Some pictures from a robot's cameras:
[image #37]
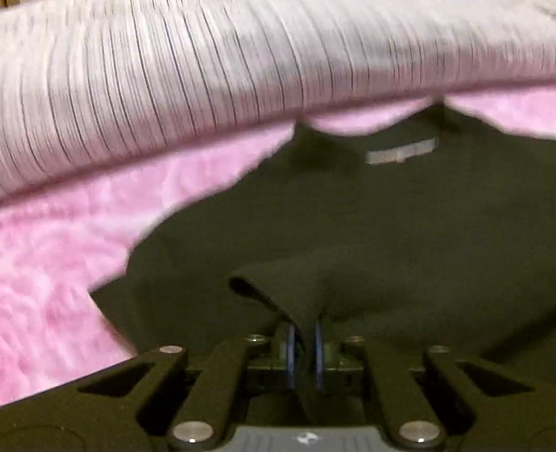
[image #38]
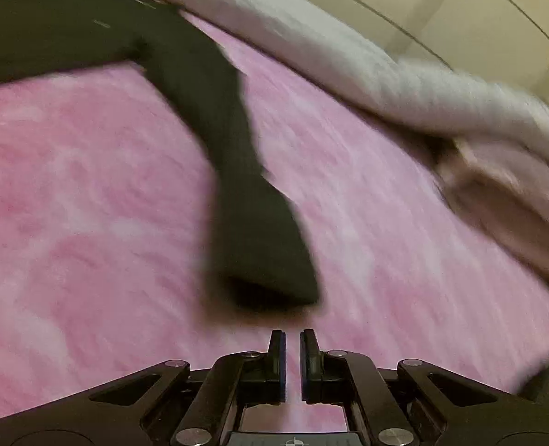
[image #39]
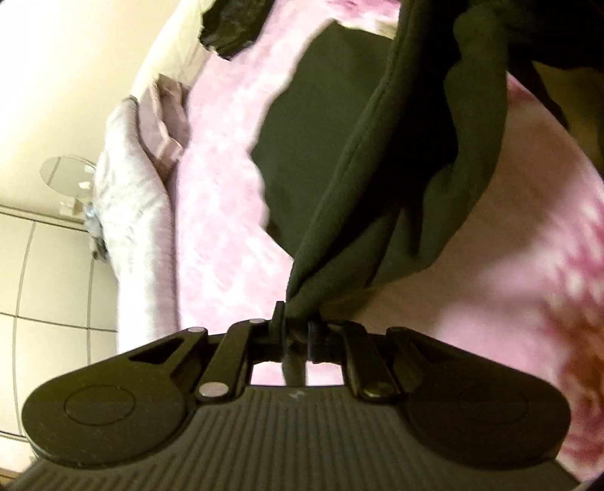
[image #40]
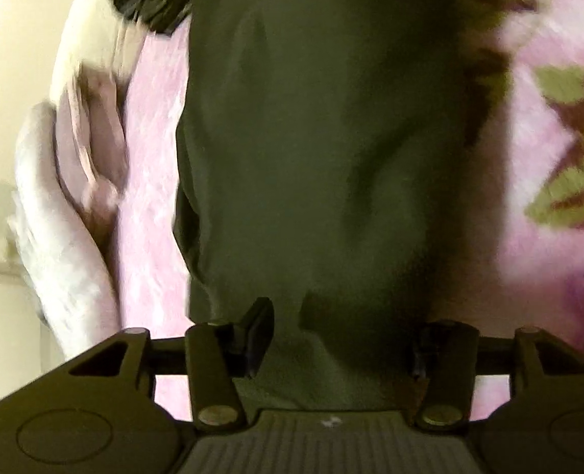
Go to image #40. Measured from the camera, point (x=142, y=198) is 58.2 cm away.
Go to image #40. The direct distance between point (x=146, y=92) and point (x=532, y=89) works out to 78.7 cm.
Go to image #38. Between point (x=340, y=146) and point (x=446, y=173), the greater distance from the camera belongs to point (x=446, y=173).
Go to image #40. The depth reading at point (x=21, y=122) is 115.8 cm.
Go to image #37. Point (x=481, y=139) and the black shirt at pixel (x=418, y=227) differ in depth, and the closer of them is the black shirt at pixel (x=418, y=227).
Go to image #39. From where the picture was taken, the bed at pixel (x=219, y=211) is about 60.8 cm away.
